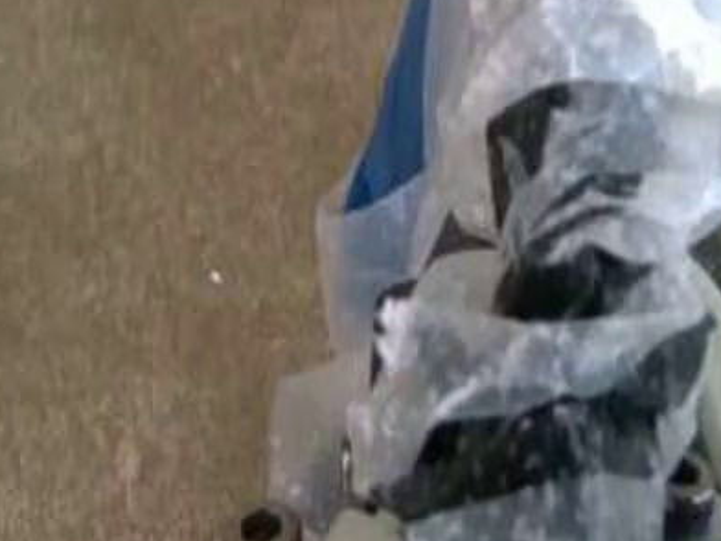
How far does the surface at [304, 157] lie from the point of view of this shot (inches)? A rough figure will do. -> 17
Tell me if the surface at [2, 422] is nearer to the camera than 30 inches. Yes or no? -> yes
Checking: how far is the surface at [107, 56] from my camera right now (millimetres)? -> 439
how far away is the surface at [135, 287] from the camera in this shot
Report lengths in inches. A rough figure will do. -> 16
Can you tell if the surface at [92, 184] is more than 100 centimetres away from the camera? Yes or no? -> no
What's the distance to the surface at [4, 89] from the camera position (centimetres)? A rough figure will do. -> 42
